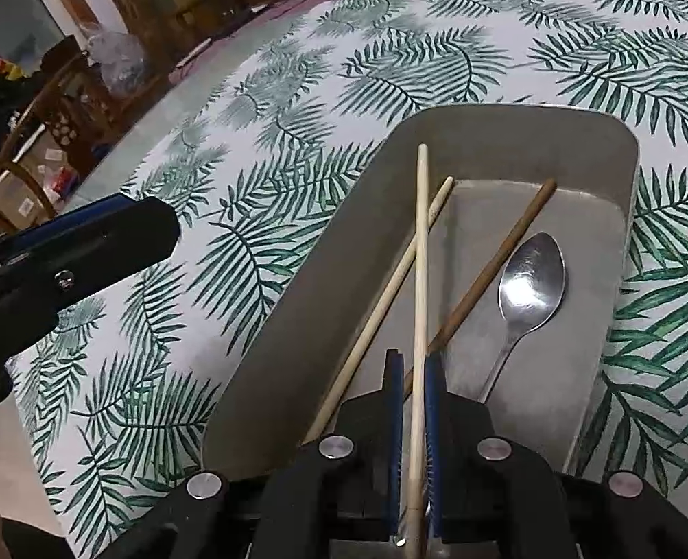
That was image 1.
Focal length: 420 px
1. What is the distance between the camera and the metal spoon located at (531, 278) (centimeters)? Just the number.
16.3
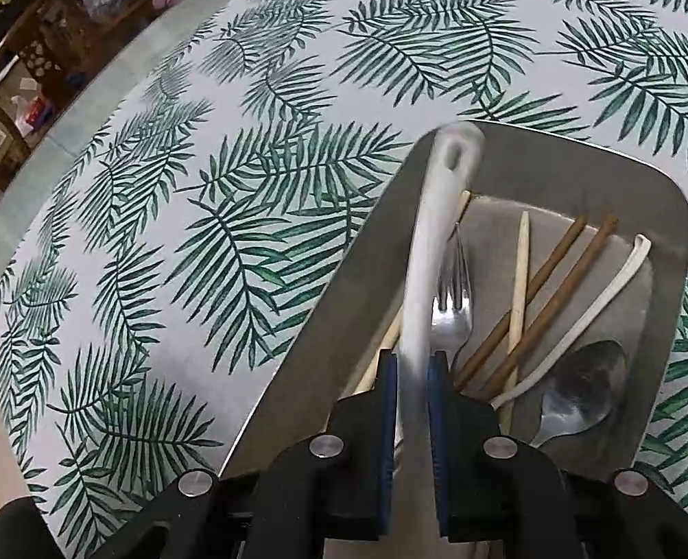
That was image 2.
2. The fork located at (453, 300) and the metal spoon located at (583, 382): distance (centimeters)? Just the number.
7.2
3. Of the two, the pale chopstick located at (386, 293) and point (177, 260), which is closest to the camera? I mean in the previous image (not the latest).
pale chopstick located at (386, 293)
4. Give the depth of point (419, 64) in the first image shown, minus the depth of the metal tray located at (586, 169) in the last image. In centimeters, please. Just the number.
20.7
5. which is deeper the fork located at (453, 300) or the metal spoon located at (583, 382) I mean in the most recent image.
fork
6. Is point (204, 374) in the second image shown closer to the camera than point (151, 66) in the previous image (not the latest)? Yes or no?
yes
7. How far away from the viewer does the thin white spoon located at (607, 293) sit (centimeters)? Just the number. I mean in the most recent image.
16.3
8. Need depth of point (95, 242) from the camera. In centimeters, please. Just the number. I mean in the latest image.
33.8
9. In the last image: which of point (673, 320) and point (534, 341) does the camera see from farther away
point (534, 341)
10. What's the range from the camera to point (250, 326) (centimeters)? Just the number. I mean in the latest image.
23.3
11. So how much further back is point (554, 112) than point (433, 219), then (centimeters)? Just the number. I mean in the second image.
8.9
